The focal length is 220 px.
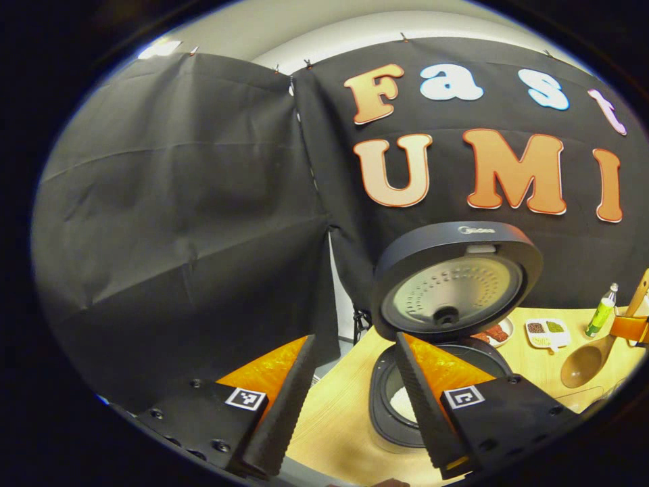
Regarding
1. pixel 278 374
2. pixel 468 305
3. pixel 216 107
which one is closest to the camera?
pixel 278 374

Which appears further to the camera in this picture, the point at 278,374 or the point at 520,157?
the point at 520,157

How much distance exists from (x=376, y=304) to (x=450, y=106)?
30.63 inches

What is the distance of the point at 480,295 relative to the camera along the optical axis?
0.233 metres

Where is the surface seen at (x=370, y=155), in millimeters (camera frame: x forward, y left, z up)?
(815, -180, 414)

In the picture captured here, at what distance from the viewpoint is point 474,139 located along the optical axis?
49.1cm

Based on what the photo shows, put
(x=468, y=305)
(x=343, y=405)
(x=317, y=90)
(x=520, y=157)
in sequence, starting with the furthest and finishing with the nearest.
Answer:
(x=317, y=90) > (x=520, y=157) > (x=343, y=405) > (x=468, y=305)

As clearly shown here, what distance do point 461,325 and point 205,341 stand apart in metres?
0.715

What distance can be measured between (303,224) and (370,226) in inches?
11.86

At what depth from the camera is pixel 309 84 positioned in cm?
91.4

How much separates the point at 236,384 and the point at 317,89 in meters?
1.324

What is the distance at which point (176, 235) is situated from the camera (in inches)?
20.00

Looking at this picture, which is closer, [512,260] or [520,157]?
[512,260]

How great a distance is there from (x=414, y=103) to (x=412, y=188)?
397 millimetres

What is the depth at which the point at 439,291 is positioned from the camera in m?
0.248

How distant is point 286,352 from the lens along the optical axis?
11.4 centimetres

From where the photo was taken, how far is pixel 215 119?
593mm

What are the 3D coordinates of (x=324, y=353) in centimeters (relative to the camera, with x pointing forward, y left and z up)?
(116.5, 1.7, -75.9)

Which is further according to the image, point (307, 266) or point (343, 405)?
point (307, 266)

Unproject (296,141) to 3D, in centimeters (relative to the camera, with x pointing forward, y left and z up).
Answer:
(95.0, 15.1, 56.3)

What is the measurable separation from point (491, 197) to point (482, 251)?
53.6 centimetres

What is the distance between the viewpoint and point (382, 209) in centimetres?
85.9

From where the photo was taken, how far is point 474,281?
0.220 meters
